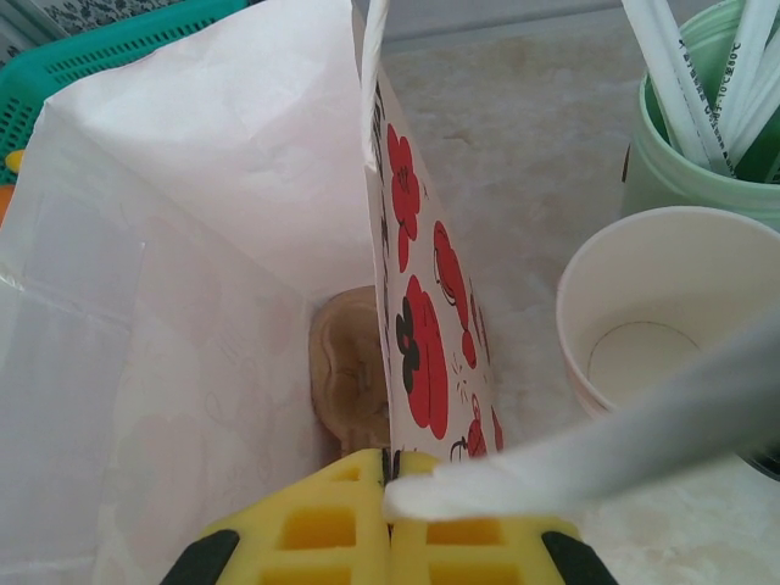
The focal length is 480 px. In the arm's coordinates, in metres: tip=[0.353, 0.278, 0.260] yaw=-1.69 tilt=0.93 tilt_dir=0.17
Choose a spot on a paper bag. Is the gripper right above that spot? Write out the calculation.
Paper bag: at (232, 232)
Where the gripper would land: (529, 502)
Error right in the image ~ -0.111 m
Error up in the image ~ 0.123 m
Image right, in the arm's axes = (cos(yaw), sin(yaw)) = (cos(-1.69), sin(-1.69)) = (-0.119, -0.993)
Image up, in the arm's axes = (-sin(yaw), cos(yaw)) = (0.993, -0.119)
Move = error right * image right + error up * image up = -0.111 * (-0.119, -0.993) + 0.123 * (0.993, -0.119) = (0.135, 0.096) m
Goal = tip + move = (0.353, 0.278) + (0.135, 0.096) = (0.488, 0.374) m
Length of the move = sqrt(0.135**2 + 0.096**2) = 0.166 m
Lined up (within 0.02 m)? 0.166 >= 0.02, so no
